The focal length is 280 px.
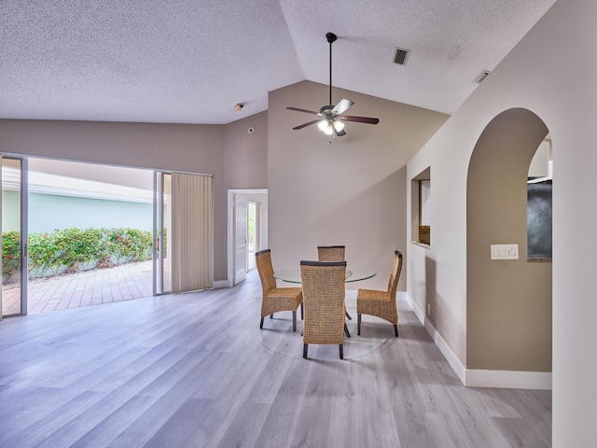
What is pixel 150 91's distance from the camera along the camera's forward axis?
3949mm

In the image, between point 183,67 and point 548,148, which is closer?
point 548,148

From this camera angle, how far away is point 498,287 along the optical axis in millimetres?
2191

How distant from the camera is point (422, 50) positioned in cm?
327

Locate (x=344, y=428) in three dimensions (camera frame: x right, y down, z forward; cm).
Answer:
(29, 129, 177)

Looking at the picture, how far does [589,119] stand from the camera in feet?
3.65

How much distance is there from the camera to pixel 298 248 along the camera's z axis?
5.00m

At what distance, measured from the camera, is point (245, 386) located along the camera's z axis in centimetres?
224

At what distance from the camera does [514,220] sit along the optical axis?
85.8 inches

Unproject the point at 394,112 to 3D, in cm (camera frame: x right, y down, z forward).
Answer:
(164, -192, 480)

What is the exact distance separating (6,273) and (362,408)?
16.4 ft

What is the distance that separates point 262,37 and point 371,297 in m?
3.52

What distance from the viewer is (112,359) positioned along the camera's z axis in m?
2.71

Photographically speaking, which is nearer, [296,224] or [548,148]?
[548,148]

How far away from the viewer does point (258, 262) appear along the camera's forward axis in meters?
3.36

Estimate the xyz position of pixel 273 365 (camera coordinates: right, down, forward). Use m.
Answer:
(-0.23, 1.31, 2.59)

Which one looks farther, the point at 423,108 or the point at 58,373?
the point at 423,108

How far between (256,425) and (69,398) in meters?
1.49

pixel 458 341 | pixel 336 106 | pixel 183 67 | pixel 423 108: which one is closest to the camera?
pixel 458 341

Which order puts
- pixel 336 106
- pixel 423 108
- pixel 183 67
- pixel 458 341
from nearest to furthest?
pixel 458 341 → pixel 336 106 → pixel 183 67 → pixel 423 108

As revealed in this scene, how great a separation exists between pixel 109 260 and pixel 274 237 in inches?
246

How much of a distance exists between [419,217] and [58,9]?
16.0 ft

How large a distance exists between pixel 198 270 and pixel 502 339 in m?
4.83
